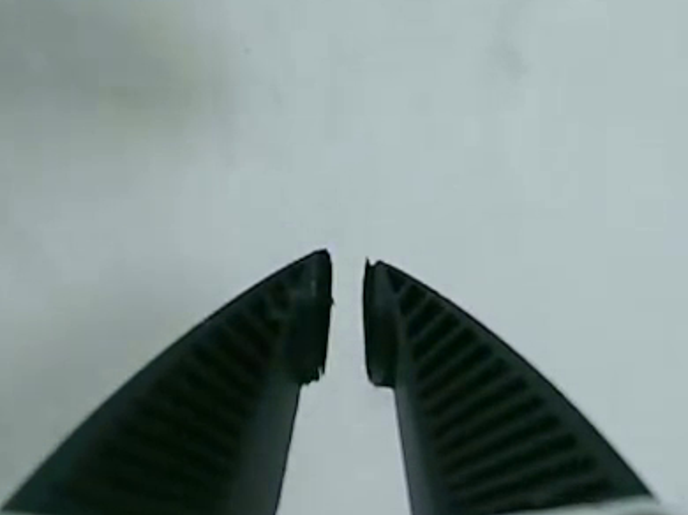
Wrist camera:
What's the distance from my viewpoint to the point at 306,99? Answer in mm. 160 millimeters
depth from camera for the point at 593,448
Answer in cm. 9.1 centimeters
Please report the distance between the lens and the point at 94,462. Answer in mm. 92 millimeters
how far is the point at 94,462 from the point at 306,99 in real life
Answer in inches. 3.5 inches
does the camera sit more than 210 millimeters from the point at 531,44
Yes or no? no
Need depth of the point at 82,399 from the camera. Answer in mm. 175 millimeters
